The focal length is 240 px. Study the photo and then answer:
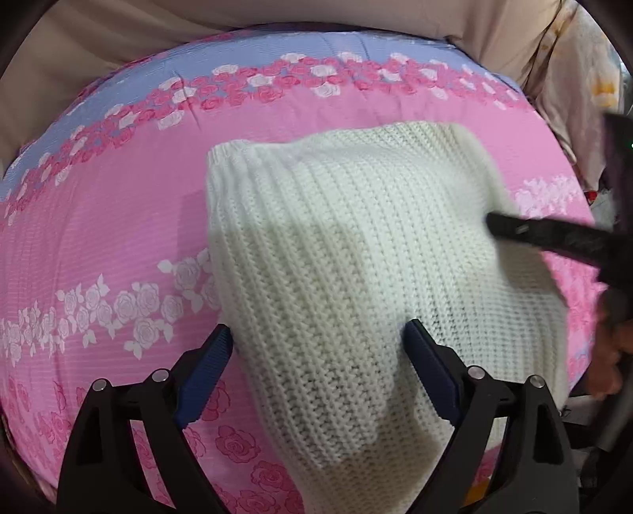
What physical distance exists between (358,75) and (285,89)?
0.383 ft

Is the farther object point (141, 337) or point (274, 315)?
point (141, 337)

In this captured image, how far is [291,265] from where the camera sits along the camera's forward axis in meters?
0.107

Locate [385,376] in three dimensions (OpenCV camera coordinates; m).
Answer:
(0.031, 0.053, 0.098)

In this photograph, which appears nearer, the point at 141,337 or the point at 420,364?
the point at 420,364

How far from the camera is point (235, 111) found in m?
0.226

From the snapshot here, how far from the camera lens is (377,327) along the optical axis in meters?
0.104

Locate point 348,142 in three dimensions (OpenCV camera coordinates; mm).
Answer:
(22, -82, 158)

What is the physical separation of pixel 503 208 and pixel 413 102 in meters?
0.207

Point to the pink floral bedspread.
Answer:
(99, 237)

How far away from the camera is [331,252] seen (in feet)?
0.361

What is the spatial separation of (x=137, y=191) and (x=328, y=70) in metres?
0.290

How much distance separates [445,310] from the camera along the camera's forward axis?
114mm

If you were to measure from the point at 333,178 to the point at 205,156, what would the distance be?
0.149 metres

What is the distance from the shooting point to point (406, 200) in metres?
0.126

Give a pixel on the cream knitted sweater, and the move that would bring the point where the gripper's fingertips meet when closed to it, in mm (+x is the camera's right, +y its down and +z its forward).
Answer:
(356,285), offset (18, -23, -22)

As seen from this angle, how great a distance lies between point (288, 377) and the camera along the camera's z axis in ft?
0.315

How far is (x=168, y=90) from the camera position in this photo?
0.790 ft

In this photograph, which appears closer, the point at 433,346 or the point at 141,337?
the point at 433,346
